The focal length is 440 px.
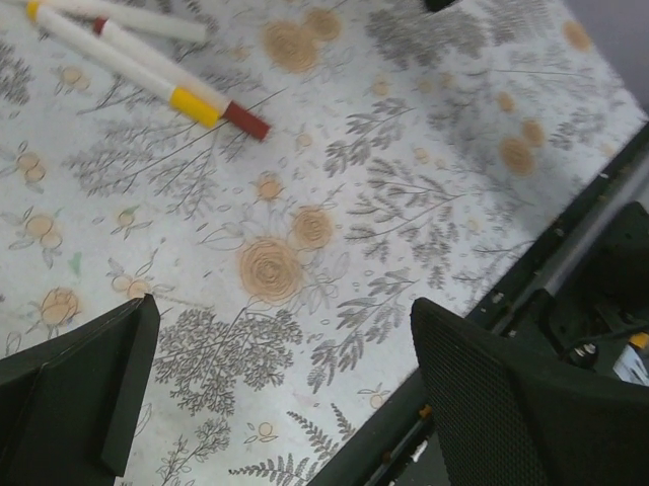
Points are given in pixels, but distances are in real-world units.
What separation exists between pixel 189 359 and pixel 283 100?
0.186 meters

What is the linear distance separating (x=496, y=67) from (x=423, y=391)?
313 millimetres

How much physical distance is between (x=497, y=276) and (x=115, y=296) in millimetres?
274

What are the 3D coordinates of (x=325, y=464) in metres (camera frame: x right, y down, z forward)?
(0.000, 0.126, 0.245)

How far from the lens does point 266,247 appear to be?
0.880 feet

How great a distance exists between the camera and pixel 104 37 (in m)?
0.255

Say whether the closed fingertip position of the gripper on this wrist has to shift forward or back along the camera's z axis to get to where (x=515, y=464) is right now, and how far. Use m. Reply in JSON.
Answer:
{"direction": "back", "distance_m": 0.065}

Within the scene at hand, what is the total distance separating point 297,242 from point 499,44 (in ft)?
1.035

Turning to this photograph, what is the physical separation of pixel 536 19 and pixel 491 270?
0.311 metres

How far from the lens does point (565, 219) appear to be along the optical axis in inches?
15.97

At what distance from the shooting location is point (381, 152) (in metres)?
0.333

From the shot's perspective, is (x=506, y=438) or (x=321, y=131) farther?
(x=321, y=131)

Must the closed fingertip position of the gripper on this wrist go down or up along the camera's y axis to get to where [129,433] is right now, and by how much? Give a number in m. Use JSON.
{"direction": "down", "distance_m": 0.034}

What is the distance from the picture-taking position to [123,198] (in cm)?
23.7

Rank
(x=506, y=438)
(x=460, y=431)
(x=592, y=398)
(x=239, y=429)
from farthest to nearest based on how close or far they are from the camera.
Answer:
(x=239, y=429) → (x=460, y=431) → (x=506, y=438) → (x=592, y=398)

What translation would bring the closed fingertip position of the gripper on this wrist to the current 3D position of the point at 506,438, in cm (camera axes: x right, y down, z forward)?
(5.0, 1.7, -6.2)

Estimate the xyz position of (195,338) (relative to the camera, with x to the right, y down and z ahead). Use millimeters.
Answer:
(-71, 53, 233)

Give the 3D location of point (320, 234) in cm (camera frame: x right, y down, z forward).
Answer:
(-0.3, -0.6, 28.8)

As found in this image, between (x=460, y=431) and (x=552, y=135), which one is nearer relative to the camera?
(x=460, y=431)

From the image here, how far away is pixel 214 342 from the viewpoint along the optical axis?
237mm

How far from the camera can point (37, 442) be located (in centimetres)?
7.4

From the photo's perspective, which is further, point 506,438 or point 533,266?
point 533,266

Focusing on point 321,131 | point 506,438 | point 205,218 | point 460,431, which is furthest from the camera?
point 321,131

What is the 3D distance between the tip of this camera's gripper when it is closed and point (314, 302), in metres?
0.125

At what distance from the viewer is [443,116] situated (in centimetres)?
37.5

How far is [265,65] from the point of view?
1.012ft

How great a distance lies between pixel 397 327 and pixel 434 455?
8.1 cm
